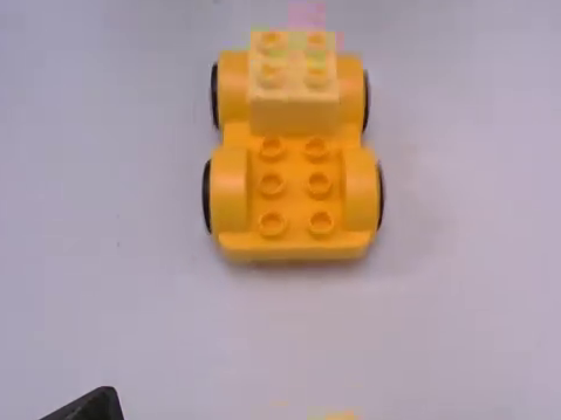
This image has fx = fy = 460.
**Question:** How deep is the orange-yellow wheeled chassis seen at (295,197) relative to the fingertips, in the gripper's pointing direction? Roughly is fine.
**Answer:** ~3 in

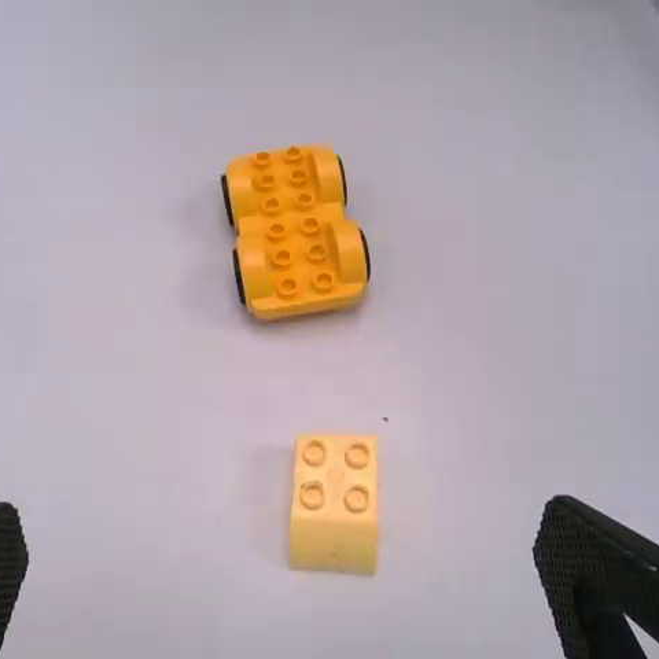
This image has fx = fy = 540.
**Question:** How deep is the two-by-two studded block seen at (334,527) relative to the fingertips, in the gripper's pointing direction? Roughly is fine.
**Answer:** ~3 in

